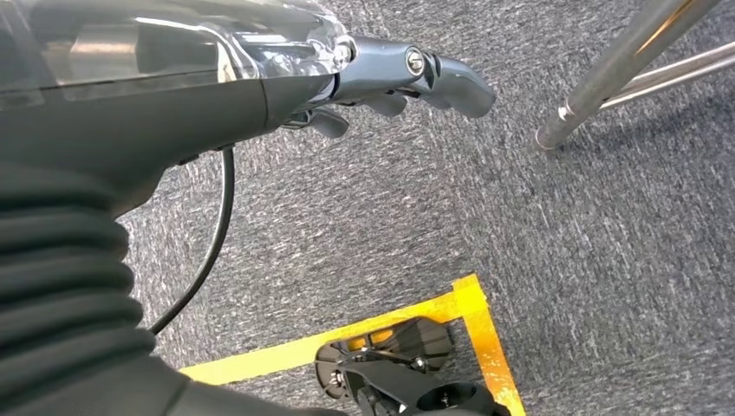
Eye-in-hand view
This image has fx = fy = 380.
what is distance of the spot at pixel 520,231 to the camera
43.9cm.
Estimate the real-world distance between the spot at pixel 443,189 and the spot at pixel 511,31.
21.9cm.
I'd like to know the distance between the spot at pixel 455,165 and the spot at pixel 477,242.
9.7cm.
